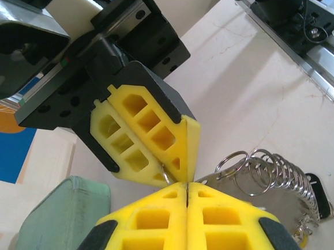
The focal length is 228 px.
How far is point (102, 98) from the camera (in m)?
0.116
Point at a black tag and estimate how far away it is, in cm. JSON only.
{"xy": [320, 195], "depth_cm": 23.9}
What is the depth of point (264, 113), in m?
0.340
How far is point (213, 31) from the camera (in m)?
0.545
